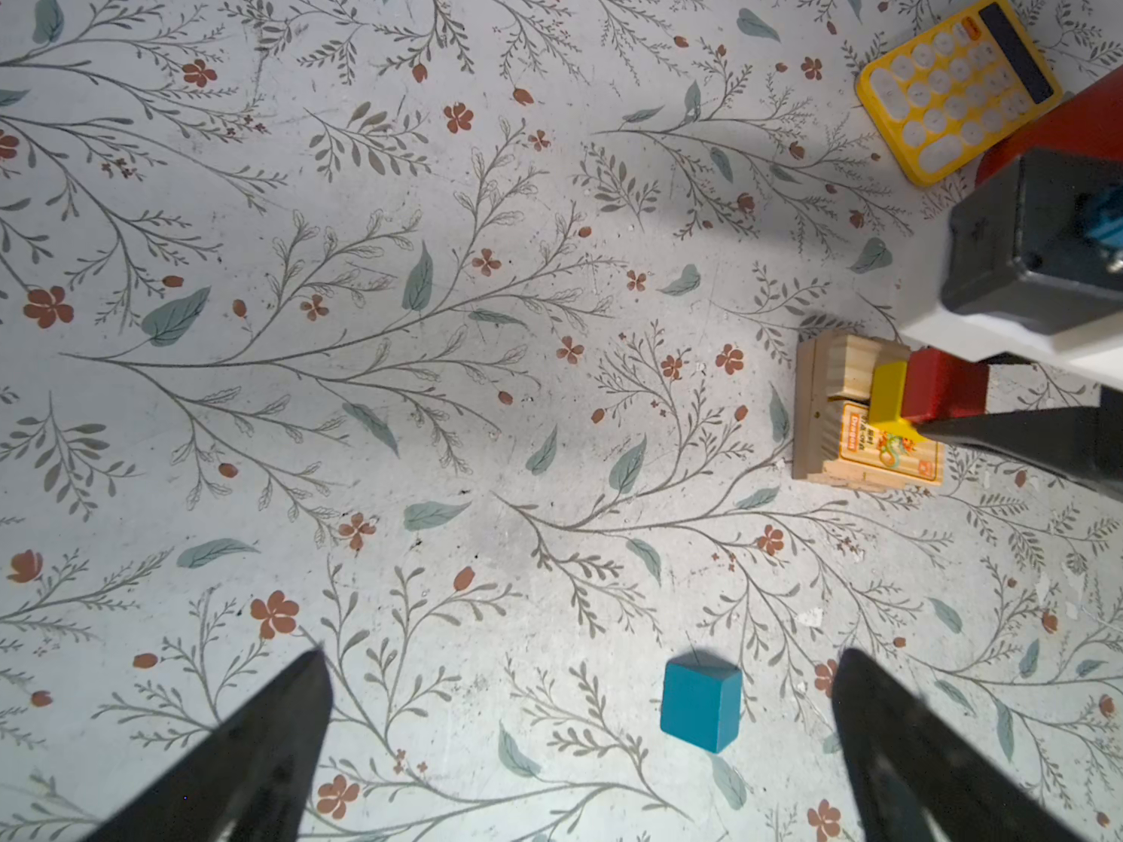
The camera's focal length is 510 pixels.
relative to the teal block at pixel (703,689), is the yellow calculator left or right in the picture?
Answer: Right
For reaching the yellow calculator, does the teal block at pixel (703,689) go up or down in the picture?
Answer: Up
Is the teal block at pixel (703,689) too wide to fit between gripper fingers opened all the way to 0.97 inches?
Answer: Yes
